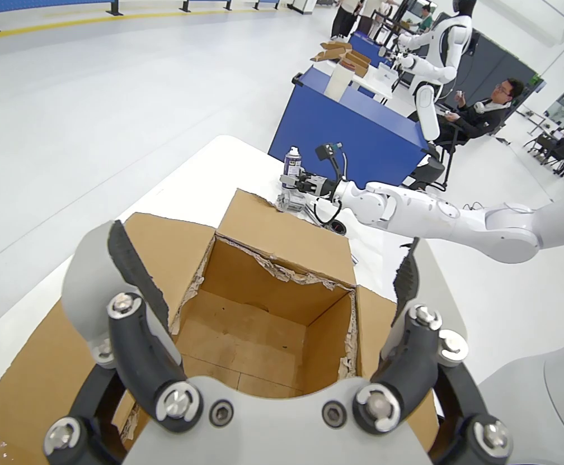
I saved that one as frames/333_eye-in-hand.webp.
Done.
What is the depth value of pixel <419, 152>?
I'd say 1.08 m.
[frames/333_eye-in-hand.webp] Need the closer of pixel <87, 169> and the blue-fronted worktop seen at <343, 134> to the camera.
Should be the blue-fronted worktop seen at <343, 134>.
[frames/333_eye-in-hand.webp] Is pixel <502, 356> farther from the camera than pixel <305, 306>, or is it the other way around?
That's pixel <502, 356>.
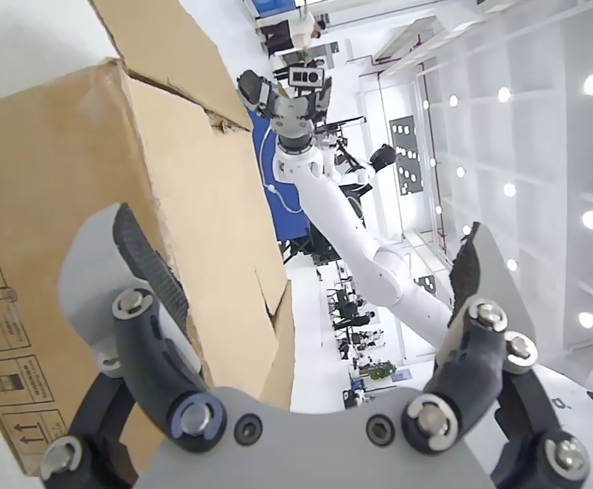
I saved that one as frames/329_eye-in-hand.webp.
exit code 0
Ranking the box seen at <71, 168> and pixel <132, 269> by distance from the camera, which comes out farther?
I think the box seen at <71, 168>.
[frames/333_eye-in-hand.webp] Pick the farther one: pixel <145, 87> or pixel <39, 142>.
Pixel <145, 87> is further away.
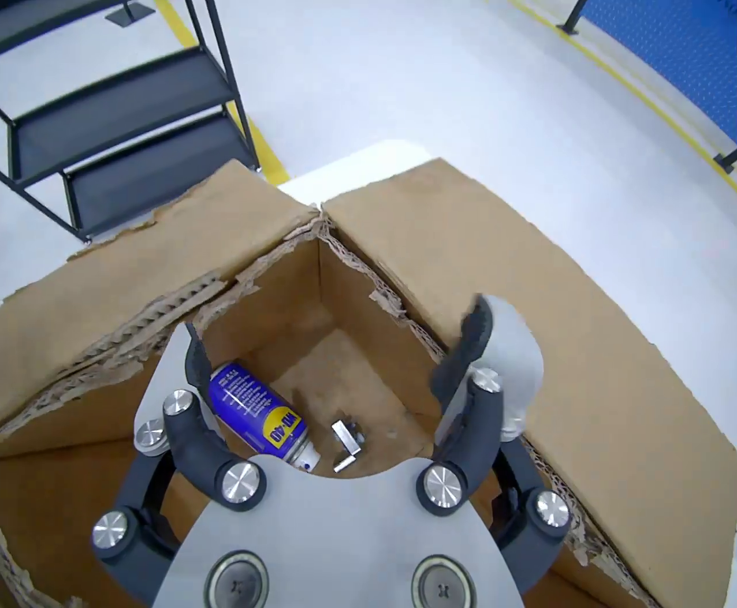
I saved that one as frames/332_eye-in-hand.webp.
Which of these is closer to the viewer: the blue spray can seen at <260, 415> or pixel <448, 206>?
Pixel <448, 206>, it seems.
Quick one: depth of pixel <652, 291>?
I'd say 1.15 m.
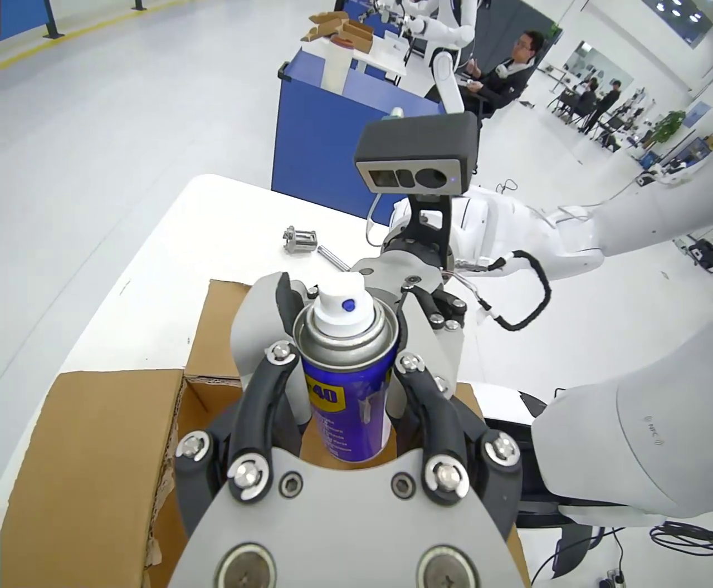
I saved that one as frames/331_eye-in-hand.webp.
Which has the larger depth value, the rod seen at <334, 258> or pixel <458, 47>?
I think pixel <458, 47>.
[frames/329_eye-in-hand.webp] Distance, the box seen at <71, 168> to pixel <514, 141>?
That's roughly 6.61 m.
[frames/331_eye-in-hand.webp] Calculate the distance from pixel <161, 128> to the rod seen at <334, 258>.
Roughly 1.91 m in a straight line.
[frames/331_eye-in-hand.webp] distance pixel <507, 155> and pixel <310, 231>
Just about 3.74 m.
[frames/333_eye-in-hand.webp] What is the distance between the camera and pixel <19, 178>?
About 1.18 m.
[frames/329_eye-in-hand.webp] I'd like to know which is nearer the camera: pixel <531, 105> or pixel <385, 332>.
It looks like pixel <531, 105> is nearer.
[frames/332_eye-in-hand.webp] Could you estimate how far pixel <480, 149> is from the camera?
1.32 m, roughly.
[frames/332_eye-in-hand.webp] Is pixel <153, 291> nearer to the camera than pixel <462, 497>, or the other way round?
I'd say pixel <462, 497>.
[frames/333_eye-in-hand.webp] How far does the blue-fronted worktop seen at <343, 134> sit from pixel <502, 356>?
Straight line: 1.75 m.
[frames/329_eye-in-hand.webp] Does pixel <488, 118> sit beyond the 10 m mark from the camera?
no
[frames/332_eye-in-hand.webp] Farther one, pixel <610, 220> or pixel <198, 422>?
Pixel <610, 220>, I'd say.
